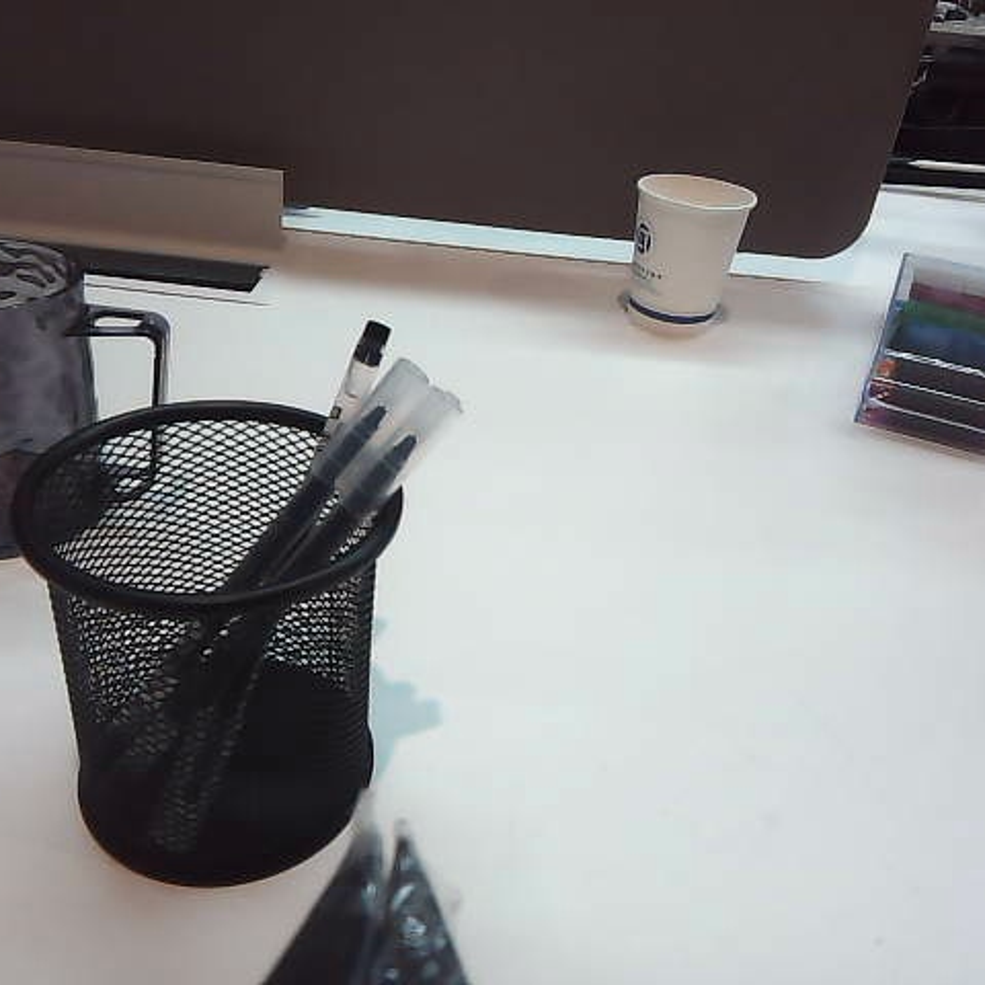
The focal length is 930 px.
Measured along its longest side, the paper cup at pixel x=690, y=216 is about 0.097 m.
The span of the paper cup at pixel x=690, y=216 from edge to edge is 0.059 m.
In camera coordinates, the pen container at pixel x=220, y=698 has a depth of 0.215 m.
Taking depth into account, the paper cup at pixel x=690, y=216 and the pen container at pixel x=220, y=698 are 0.439 m apart.
